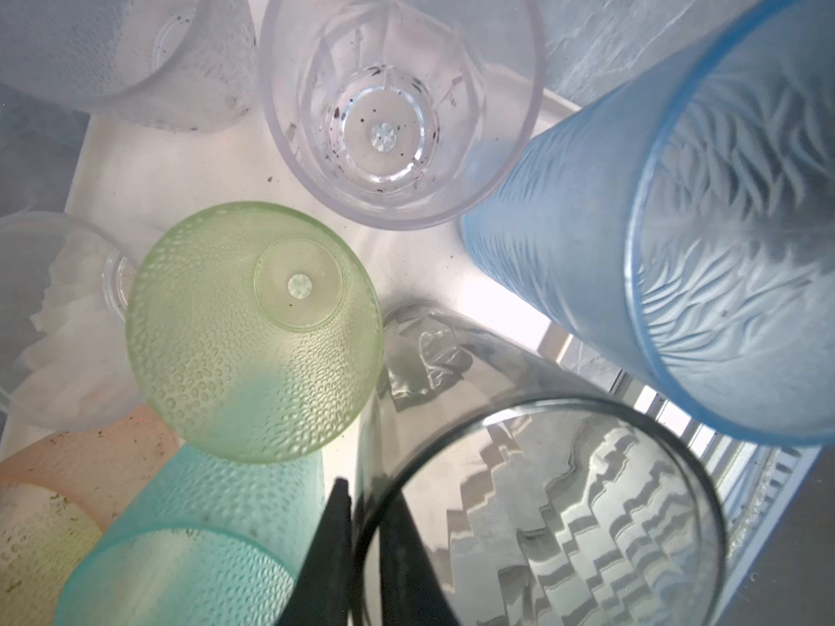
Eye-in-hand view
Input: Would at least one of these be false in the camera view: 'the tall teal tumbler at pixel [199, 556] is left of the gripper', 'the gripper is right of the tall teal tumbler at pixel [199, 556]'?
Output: No
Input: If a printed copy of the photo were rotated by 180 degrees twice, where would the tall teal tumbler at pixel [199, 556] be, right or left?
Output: Left
